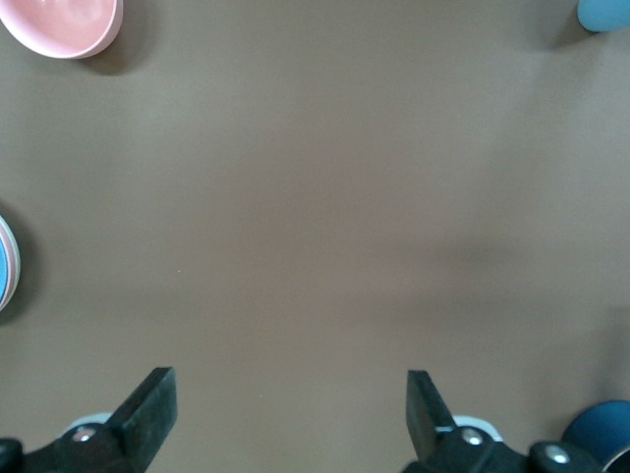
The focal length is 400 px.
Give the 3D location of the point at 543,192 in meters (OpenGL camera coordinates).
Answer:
(0.304, 0.059, -0.514)

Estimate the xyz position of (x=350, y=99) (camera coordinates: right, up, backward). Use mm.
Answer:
(45, 173, -496)

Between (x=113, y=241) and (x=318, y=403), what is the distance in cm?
37.2

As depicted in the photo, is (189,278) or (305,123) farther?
(189,278)

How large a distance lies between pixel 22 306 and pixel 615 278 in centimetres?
83.5

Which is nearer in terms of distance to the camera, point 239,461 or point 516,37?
point 516,37

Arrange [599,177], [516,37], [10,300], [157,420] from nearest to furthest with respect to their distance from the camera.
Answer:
1. [157,420]
2. [516,37]
3. [599,177]
4. [10,300]

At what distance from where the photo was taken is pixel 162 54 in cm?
49.0

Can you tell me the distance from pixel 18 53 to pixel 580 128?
718 millimetres

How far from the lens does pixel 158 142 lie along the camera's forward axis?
1.679 feet

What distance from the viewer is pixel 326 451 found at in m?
0.60

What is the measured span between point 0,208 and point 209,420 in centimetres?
41.6

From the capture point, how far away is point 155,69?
1.620 feet

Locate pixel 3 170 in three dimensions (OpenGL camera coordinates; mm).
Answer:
(-412, 87, -522)

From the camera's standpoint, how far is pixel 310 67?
1.607 feet

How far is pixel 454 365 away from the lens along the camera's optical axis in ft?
1.85

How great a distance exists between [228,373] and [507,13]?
0.60m

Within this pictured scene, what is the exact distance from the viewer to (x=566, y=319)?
0.55 m

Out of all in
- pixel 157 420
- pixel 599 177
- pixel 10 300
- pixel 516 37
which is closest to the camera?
pixel 157 420

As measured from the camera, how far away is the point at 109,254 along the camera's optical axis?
54.3cm

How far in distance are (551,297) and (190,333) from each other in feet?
1.68

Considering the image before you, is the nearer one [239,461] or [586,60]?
[586,60]

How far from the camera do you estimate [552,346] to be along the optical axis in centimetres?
55.8
